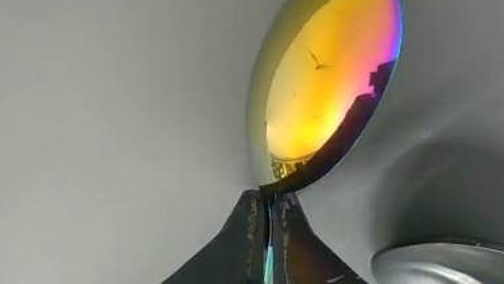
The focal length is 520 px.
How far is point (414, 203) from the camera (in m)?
0.14
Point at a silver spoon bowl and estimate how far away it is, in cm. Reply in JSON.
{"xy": [471, 276], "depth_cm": 13.1}
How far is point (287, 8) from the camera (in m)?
0.12
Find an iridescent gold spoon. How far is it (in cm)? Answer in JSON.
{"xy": [323, 74], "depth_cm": 11.8}
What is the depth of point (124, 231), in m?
0.18
